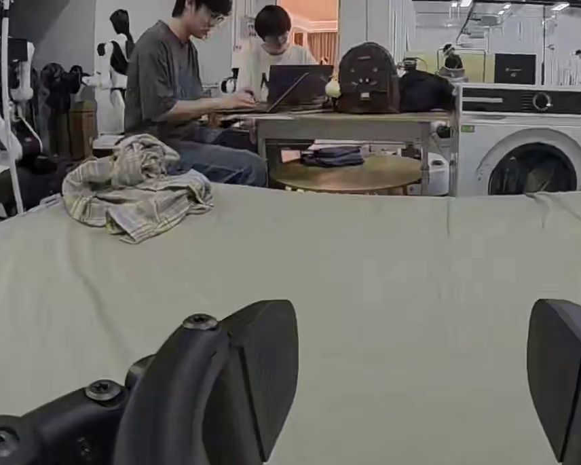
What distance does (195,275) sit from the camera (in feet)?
1.990

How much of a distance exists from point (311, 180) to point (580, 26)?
7.630 metres

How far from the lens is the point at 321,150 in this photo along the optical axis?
6.676 ft

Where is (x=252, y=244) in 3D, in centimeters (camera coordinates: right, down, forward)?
(-6.9, 2.3, 71.6)

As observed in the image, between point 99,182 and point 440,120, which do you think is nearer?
point 99,182

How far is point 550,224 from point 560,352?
727 millimetres

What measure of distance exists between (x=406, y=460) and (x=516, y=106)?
1.214 meters

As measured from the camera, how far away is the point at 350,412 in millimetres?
343

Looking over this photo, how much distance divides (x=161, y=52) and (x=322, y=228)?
110.4cm

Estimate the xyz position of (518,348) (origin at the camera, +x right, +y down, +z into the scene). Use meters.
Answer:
(0.238, 0.143, 0.372)

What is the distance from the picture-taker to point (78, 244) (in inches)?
27.64

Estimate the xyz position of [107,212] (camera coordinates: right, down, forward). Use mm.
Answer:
(-374, -20, 755)

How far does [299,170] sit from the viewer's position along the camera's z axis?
187.0 cm

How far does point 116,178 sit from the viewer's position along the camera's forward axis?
2.855ft

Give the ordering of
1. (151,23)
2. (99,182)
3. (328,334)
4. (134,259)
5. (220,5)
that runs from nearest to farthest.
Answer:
(328,334)
(134,259)
(99,182)
(220,5)
(151,23)

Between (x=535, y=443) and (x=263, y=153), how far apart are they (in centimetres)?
169.8

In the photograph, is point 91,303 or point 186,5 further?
point 186,5

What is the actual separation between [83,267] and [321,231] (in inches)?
17.42

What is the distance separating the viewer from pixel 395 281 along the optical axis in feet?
1.824

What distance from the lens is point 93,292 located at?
0.552 metres

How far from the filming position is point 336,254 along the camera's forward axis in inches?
26.11

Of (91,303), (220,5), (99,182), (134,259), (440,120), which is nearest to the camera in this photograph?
(91,303)

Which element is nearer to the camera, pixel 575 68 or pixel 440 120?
pixel 440 120
